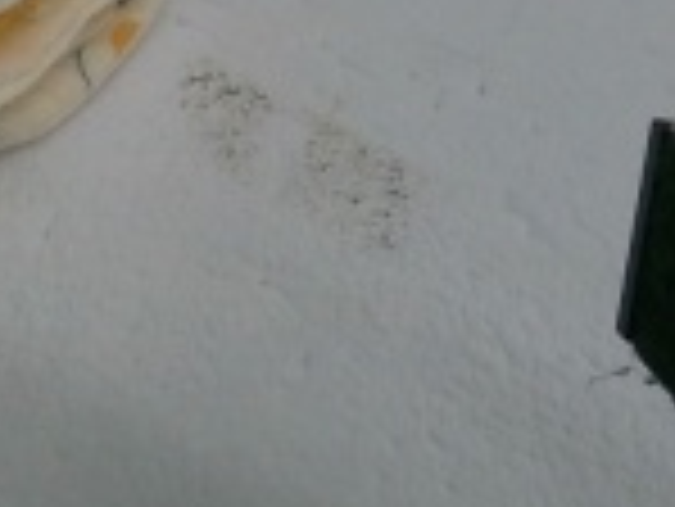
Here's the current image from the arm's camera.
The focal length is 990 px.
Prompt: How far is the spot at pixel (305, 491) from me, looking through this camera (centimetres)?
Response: 14.7 cm

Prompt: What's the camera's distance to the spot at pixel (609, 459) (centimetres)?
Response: 15.9 cm

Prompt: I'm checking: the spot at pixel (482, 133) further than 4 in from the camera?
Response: Yes

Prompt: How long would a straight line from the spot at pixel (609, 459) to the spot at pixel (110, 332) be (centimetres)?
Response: 7.6 cm

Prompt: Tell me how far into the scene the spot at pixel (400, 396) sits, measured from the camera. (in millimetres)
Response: 158 mm

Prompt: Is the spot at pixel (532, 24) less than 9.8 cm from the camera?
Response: No

